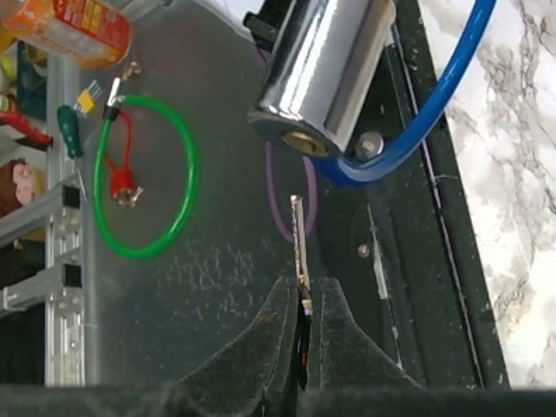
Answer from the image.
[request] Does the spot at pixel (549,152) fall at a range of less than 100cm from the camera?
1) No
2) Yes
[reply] 2) Yes
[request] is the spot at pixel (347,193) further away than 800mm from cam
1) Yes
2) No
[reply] 2) No
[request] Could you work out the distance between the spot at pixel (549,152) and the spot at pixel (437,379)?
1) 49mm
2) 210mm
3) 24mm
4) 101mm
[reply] 2) 210mm
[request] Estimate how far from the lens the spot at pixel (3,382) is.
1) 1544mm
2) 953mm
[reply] 2) 953mm
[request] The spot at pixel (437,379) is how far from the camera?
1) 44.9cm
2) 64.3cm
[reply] 1) 44.9cm
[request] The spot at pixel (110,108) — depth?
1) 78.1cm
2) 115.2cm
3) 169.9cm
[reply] 1) 78.1cm
